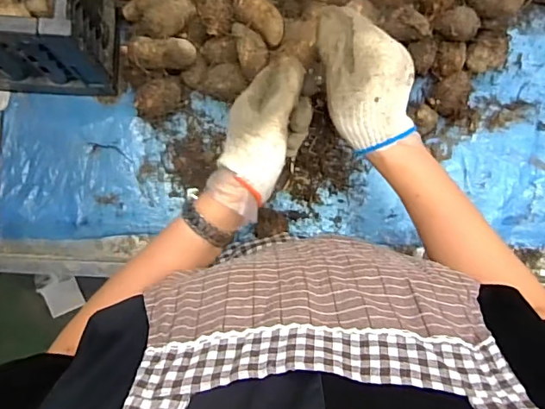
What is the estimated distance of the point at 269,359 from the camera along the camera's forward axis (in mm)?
290

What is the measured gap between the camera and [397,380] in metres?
0.279

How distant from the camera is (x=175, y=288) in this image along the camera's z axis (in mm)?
381

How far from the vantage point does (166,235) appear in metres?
0.438

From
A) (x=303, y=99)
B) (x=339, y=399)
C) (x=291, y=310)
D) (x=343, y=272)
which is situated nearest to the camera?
(x=339, y=399)

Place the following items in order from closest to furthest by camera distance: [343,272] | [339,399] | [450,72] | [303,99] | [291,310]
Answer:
[339,399], [291,310], [343,272], [303,99], [450,72]

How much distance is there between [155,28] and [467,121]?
41.2 cm

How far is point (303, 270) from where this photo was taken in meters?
0.388

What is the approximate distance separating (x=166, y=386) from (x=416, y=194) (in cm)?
27.9

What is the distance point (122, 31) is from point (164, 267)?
382 millimetres

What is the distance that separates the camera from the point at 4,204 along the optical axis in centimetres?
65.6

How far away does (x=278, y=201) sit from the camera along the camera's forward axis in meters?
0.644

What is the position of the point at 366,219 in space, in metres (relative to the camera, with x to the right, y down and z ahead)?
(0.122, 0.020, 0.635)

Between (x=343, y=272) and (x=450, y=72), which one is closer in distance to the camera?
(x=343, y=272)

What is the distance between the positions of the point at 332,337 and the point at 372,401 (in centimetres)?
5.3

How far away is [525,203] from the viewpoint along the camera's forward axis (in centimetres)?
62.7

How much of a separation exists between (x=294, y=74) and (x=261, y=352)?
237 millimetres

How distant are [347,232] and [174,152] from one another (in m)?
0.253

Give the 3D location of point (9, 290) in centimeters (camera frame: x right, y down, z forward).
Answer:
(-85.3, 27.9, 157.9)

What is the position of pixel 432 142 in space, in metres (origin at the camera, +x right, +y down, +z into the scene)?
(0.210, -0.081, 0.637)

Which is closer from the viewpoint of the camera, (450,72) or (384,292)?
(384,292)

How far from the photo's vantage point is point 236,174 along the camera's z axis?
41.6cm

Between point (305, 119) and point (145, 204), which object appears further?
point (145, 204)
